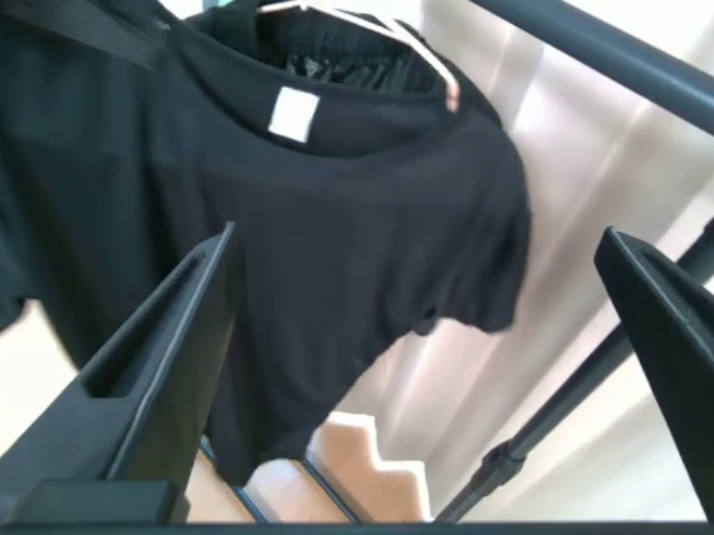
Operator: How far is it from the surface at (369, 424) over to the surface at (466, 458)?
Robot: 31.8 centimeters
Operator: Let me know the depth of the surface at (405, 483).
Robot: 129.3 centimeters
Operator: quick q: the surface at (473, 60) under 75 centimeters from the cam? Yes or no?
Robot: yes
